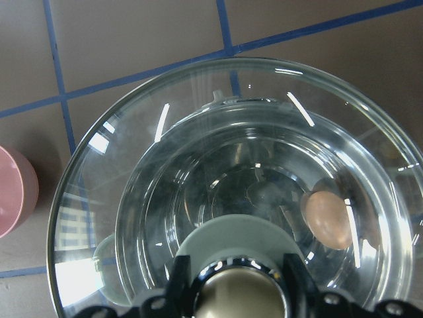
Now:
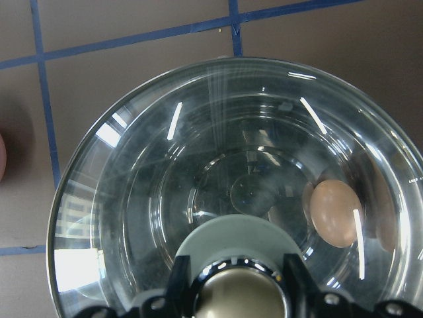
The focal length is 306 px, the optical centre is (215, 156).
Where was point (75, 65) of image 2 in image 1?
[93, 102]
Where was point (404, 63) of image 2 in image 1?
[385, 78]
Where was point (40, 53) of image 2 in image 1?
[62, 93]
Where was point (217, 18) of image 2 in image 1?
[213, 52]
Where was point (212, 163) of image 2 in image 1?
[217, 181]
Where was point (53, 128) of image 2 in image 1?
hidden
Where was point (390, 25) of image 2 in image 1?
[369, 45]
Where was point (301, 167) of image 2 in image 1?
[296, 179]
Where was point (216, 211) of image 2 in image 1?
hidden
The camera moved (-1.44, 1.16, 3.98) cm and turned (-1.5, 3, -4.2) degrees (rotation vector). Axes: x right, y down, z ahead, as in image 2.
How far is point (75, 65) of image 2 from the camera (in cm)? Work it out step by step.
Match in image 1: (93, 102)
Lens distortion: small
With the camera's turn undone = (93, 102) rotated by (1.5, -3, 4.2) degrees = (78, 83)
Parallax in y = 83 − 65 = 18 px
Pixels from centre = 83 − 156 = -73 px
Depth = (focal length × move down − pixels from centre × move ahead) ÷ parallax = (306 × 1.16 − (-73) × 3.98) ÷ 18 = (354.96 − (-290.54)) ÷ 18 = 645.5 ÷ 18 = 35.9 cm
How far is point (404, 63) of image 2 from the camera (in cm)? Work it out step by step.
Match in image 1: (385, 78)
Lens distortion: small
With the camera's turn undone = (385, 78) rotated by (1.5, -3, 4.2) degrees = (371, 84)
Parallax in x = 371 − 404 = -33 px
Pixels from centre = 371 − 215 = 156 px
Depth = (focal length × move right − pixels from centre × move ahead) ÷ parallax = (306 × (-1.44) − 156 × 3.98) ÷ (-33) = (-440.64 − 620.88) ÷ (-33) = -1061.52 ÷ (-33) = 32.2 cm
